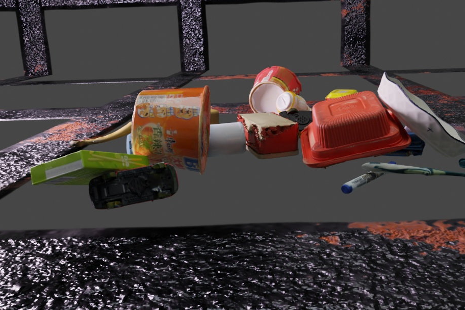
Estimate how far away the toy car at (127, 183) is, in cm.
66.0
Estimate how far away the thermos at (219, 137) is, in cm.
88.4
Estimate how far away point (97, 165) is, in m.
0.659
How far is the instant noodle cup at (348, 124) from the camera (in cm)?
84.0
